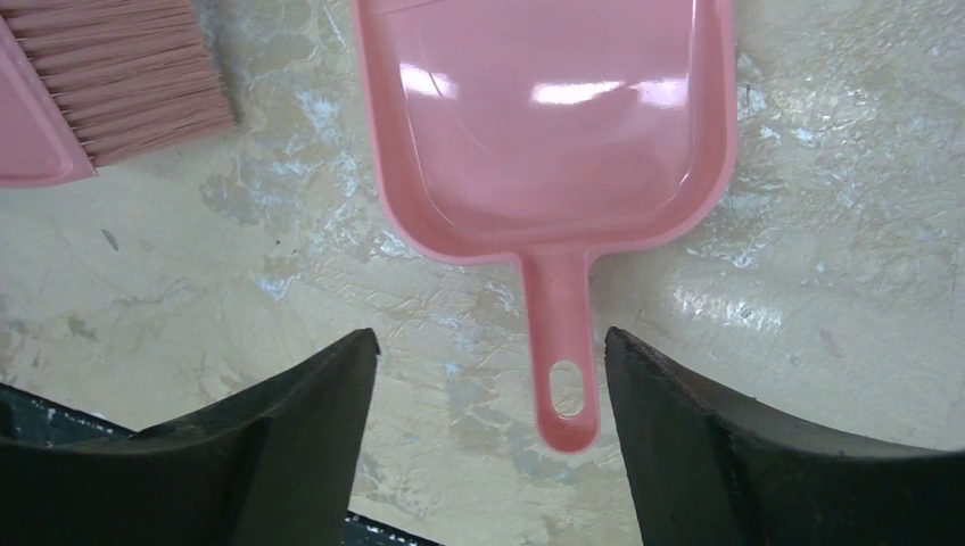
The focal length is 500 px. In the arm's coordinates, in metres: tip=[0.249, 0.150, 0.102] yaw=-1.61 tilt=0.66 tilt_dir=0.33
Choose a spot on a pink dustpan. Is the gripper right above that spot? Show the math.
Pink dustpan: at (554, 108)
Going straight down, the gripper lands at: (524, 315)
Offset right in the image ≈ 0.007 m
Offset up in the image ≈ 0.084 m
Image right, in the arm's axes = (cos(yaw), sin(yaw)) = (cos(-1.61), sin(-1.61)) = (-0.039, -0.999)
Image up, in the arm's axes = (-sin(yaw), cos(yaw)) = (0.999, -0.039)
Move = offset right × image right + offset up × image up = 0.007 × (-0.039, -0.999) + 0.084 × (0.999, -0.039) = (0.084, -0.010) m
Target = tip + move = (0.249, 0.150) + (0.084, -0.010) = (0.333, 0.140) m
Length of the move = √(0.084² + (-0.010)²) = 0.085 m
Lined up (within 0.02 m)? 0.085 ≥ 0.02, so no
